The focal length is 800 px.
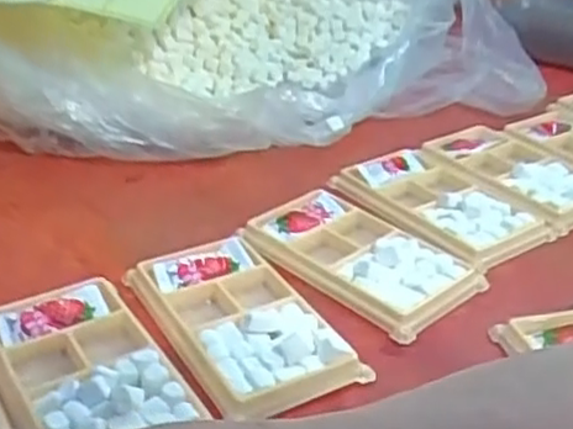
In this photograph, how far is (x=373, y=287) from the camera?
447 mm

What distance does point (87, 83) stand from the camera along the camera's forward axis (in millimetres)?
565

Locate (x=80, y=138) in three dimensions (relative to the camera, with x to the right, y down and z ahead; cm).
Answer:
(-14.5, -5.4, 55.8)

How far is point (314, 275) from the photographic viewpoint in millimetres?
467

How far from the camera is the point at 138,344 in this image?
0.41m

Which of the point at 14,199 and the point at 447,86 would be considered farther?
the point at 447,86

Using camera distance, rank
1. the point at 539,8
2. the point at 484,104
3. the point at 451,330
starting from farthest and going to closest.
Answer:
the point at 539,8
the point at 484,104
the point at 451,330

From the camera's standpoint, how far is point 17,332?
0.40m

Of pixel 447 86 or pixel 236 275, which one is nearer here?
pixel 236 275

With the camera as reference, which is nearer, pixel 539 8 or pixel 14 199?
pixel 14 199

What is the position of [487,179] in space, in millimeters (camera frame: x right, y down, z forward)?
(144, -25, 574)

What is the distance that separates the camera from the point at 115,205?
0.53 m

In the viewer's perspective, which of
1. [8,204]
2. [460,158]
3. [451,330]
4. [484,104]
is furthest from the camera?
[484,104]

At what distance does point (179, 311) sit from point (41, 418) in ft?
0.33

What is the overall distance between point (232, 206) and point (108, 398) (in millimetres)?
215

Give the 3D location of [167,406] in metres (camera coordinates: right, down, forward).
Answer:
(-0.054, 0.087, 0.361)

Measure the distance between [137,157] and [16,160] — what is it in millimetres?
87

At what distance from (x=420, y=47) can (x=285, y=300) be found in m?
0.38

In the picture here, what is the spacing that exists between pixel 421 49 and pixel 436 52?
2.6 centimetres

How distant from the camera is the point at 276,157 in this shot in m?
0.57

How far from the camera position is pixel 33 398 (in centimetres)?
35.7

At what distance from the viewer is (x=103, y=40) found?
0.62 meters

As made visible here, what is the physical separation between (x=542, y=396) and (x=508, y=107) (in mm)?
486
